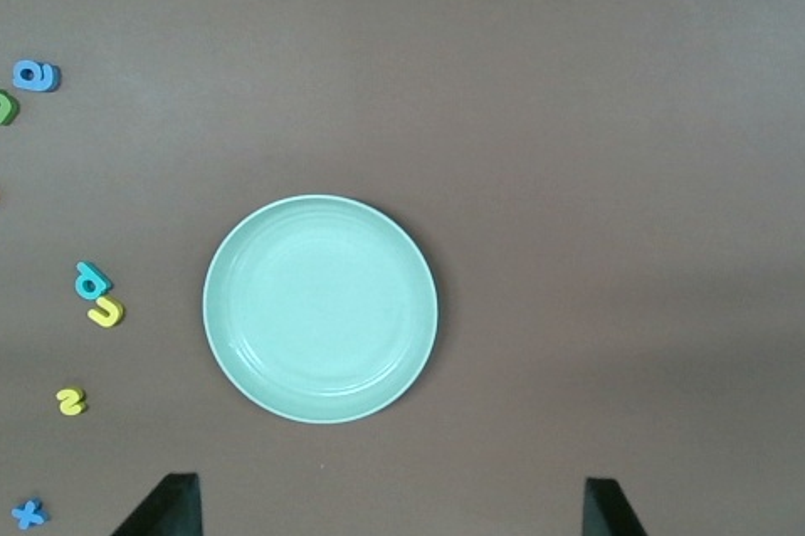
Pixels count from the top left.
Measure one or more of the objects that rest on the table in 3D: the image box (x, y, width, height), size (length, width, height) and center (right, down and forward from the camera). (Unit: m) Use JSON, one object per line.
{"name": "turquoise plate", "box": [203, 195, 236, 228], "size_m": [0.195, 0.194, 0.019], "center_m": [-0.070, 0.037, 0.570]}

